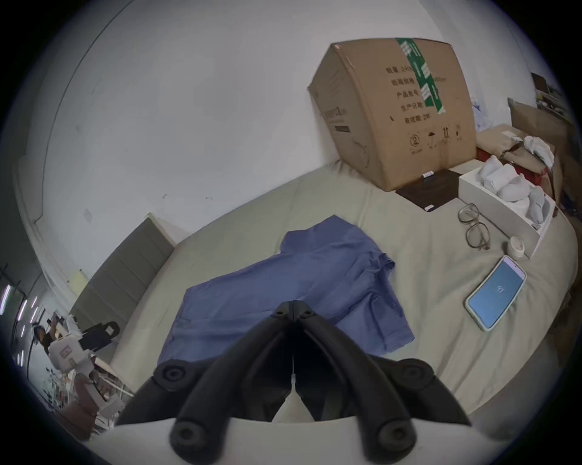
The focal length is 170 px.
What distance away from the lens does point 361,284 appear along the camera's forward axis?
0.971 feet

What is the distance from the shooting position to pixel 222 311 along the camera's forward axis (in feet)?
1.352

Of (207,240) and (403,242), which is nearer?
(403,242)

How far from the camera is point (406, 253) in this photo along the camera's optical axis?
30.7 centimetres

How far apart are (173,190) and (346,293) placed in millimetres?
1340

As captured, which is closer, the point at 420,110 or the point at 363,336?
the point at 363,336

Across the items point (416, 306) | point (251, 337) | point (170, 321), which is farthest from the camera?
point (170, 321)

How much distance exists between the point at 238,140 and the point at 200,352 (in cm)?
107.5

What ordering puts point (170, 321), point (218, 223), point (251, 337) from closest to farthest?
point (251, 337), point (170, 321), point (218, 223)

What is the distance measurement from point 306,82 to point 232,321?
1187 millimetres

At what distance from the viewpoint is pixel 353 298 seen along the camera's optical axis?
28.1 centimetres

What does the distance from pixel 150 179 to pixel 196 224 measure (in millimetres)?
549

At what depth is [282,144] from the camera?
968 millimetres

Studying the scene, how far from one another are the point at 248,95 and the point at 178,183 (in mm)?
785

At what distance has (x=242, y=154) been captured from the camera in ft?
3.246

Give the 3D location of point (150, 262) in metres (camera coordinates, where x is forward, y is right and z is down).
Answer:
(1.010, -1.060, 0.221)

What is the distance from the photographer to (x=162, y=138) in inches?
34.08

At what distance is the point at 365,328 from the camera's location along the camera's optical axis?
0.236 m

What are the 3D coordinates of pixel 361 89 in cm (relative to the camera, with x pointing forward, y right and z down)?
(33.7, 19.4, -39.5)

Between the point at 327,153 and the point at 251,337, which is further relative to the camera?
the point at 327,153

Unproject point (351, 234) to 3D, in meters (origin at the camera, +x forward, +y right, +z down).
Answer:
(0.418, 0.153, 0.004)

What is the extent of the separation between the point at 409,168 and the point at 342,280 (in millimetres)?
442

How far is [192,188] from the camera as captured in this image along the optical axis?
109.2 cm
